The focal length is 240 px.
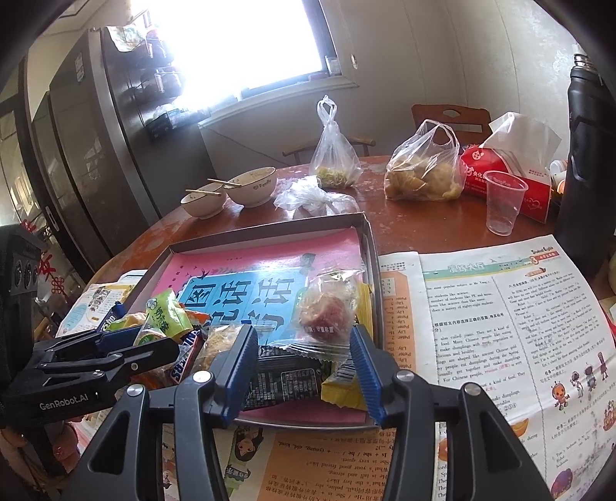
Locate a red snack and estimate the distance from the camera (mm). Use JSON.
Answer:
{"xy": [327, 312], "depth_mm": 142}

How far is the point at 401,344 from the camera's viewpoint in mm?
172

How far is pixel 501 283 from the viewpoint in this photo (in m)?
0.18

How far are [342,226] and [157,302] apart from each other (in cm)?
22.8

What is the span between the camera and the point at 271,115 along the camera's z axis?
107.3 centimetres

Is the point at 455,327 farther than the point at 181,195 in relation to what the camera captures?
No

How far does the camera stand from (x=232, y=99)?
3.408 feet

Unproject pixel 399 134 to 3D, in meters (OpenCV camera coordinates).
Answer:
(0.500, -0.719, 1.040)

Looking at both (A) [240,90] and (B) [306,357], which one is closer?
(B) [306,357]

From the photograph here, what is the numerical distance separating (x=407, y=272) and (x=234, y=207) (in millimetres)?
410

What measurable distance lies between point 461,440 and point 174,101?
134.1 centimetres

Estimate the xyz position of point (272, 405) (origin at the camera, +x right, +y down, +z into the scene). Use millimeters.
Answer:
(-20, 82, 125)

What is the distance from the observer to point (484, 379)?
0.12 metres

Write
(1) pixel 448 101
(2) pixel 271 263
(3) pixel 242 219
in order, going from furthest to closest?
(1) pixel 448 101
(3) pixel 242 219
(2) pixel 271 263

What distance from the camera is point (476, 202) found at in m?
0.30

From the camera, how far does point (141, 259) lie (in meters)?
0.43

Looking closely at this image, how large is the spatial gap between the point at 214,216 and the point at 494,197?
0.52m

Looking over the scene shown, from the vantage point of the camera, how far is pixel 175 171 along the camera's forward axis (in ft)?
3.12

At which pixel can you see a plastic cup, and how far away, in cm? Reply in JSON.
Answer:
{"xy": [501, 208], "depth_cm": 22.0}
